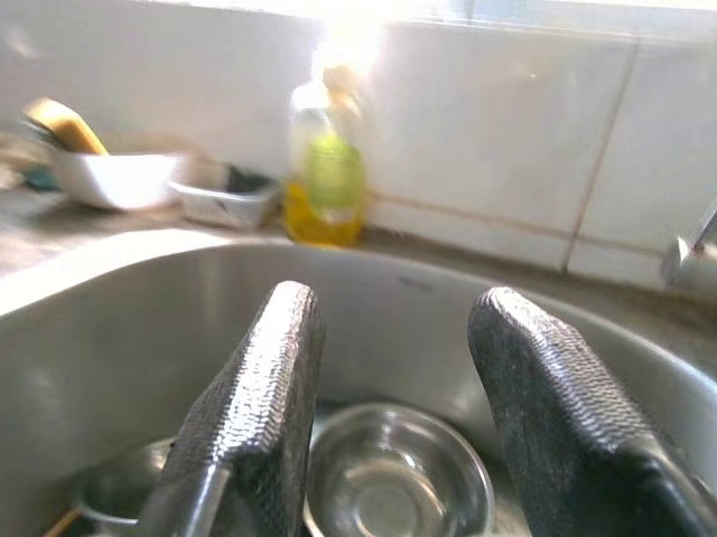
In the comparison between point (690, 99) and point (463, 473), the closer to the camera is point (690, 99).
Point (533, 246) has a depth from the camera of 417 mm.
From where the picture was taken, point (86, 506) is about 339 mm away.
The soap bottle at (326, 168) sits 374 mm from the camera.
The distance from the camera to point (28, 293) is 287 mm.
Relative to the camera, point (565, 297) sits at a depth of 375 mm.
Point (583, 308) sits 361 mm from the camera.
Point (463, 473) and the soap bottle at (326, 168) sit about 286 mm from each other.
